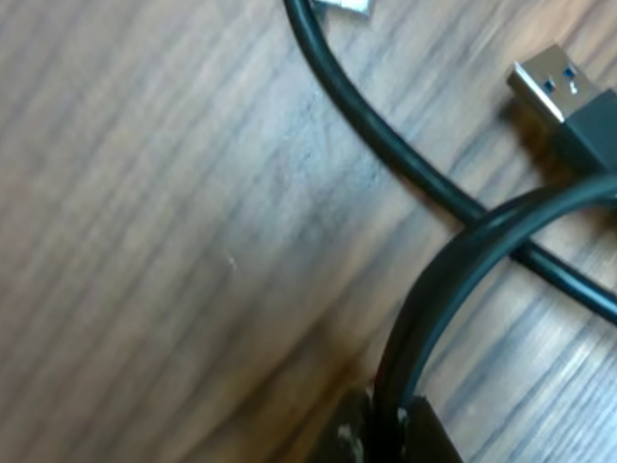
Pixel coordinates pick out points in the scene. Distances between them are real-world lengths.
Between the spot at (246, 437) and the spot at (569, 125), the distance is 3 in.
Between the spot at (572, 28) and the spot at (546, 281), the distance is 2 in.
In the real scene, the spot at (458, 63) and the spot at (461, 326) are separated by 2 in, point to point.
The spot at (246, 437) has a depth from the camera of 5 in.
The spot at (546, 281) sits 4 in from the camera.
